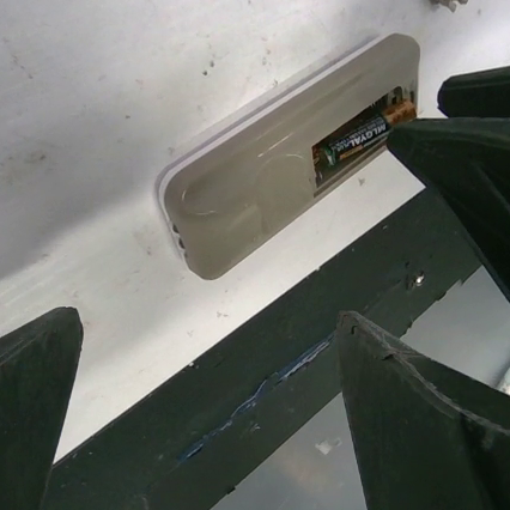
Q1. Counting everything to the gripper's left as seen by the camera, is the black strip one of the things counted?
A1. no

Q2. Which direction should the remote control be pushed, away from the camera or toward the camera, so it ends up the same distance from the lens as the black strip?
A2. away from the camera

